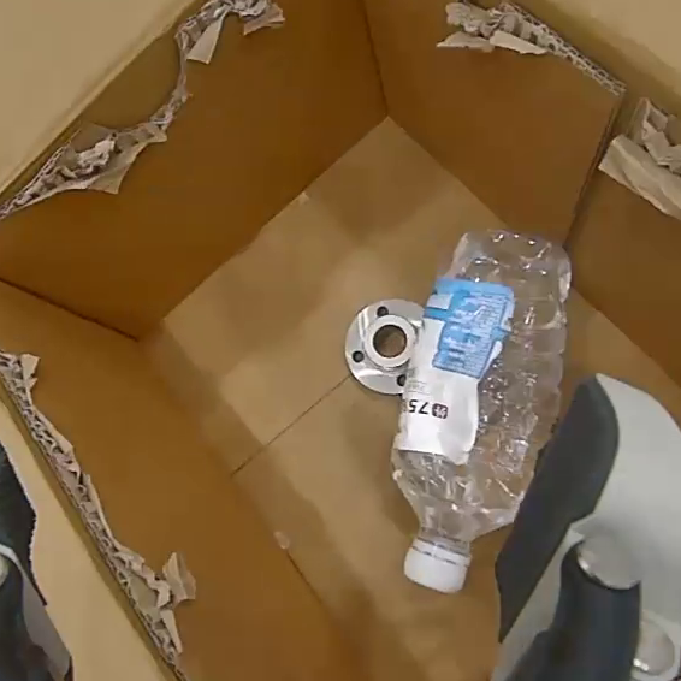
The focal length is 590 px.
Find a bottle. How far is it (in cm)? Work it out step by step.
Position in the image: (484, 378)
Edge pixels: (428, 587), (526, 236)
Size in the image = sqrt((526 - 428)^2 + (587 - 236)^2) = 364 px
True size: about 18.2 cm
Depth = focal length * true size / size in the image = 590 * 18.2 / 364 = 29.5 cm
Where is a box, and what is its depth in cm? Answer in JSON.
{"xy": [142, 60], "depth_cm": 24.1}
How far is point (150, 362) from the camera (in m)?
0.389
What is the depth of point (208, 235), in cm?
35.9
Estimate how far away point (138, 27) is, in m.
0.237
